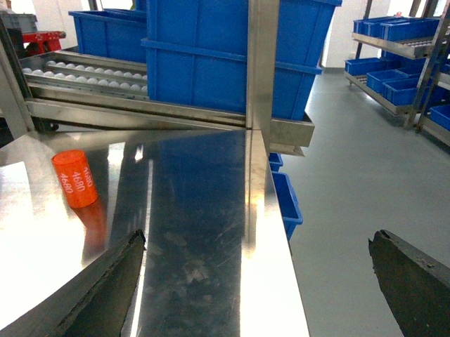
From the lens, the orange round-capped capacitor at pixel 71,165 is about 411 millimeters away.
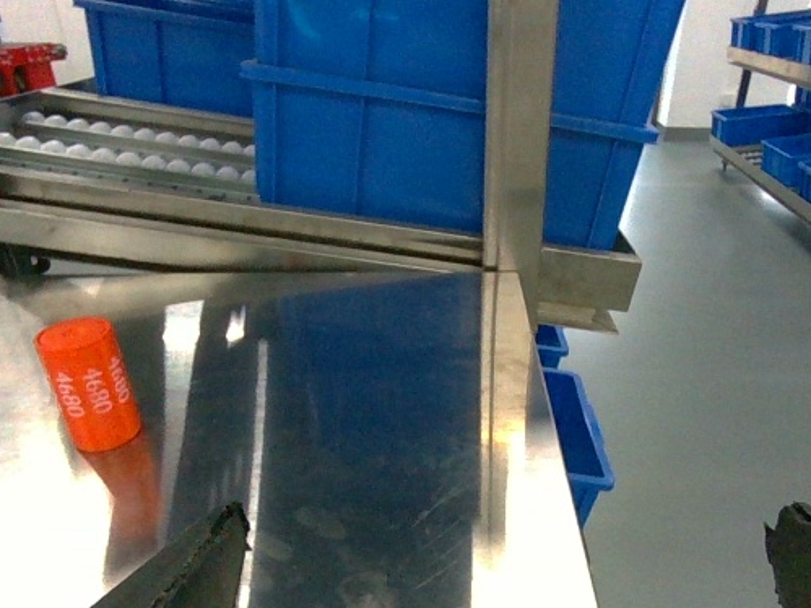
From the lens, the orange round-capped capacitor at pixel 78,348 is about 411 millimeters away.
